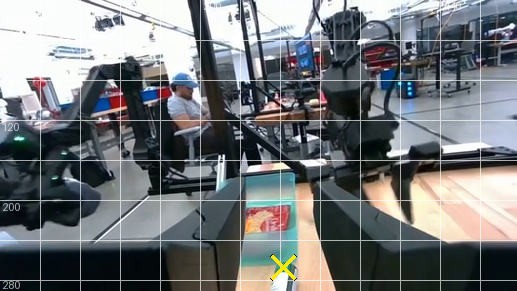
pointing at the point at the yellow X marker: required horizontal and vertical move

3 cm to the right / 27 cm down

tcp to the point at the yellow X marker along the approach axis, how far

Approximately 22 cm

